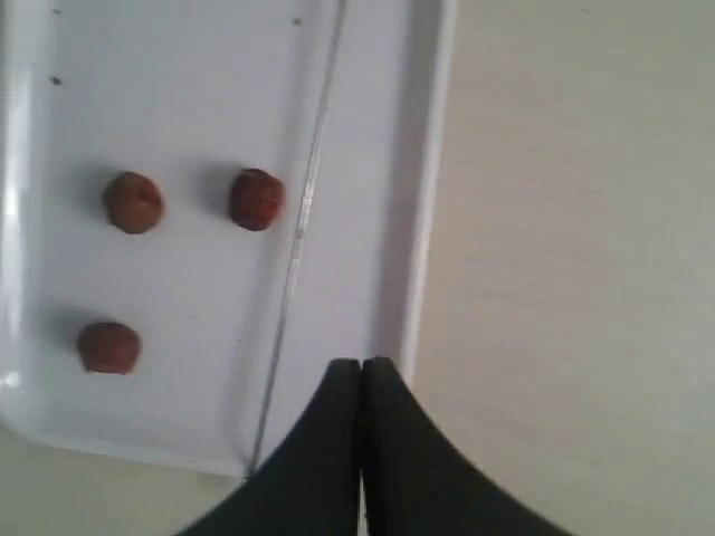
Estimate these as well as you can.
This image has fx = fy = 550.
Question: To get the tool pointing straight at the thin metal skewer seen at (321,120), which way do I go and by how much? I need it in centimeters.
Answer: 1.6 left / 4.0 up

Question: To get the tool pointing straight at the white tray seen at (180,92), which way do I go and by how much? I need it in centimeters.
Answer: 7.9 left / 5.1 up

Question: How far ahead of the fingertips is the white tray seen at (180,92), measured along the gripper's pointing direction? I need it in centimeters. Number only.
Answer: 15.9

Question: Quick check: fingertips to the thin metal skewer seen at (321,120), along the approach axis, how far? I need it in centimeters. Number only.
Answer: 15.3

